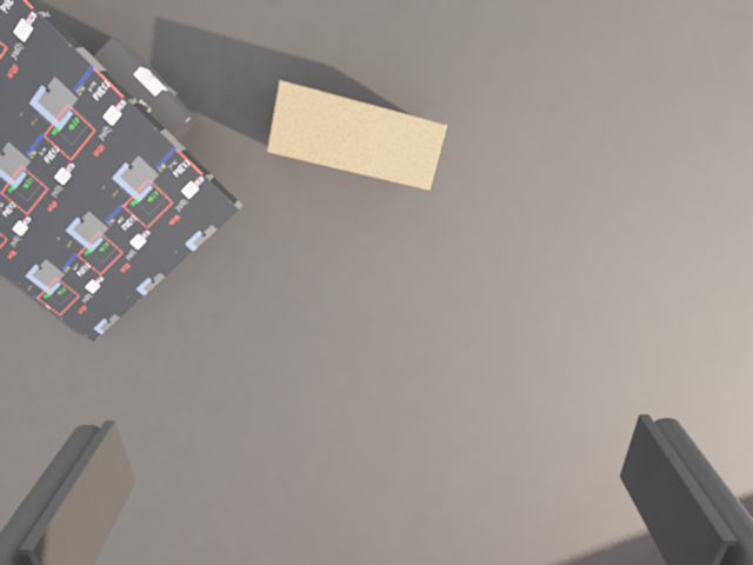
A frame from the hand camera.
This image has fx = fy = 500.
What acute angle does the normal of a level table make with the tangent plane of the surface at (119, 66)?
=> Approximately 90 deg.
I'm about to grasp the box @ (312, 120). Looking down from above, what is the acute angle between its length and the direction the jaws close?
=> Approximately 14 deg.
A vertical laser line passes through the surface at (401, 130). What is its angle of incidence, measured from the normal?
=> Approximately 0 deg.
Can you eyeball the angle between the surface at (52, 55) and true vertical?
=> Approximately 70 deg.
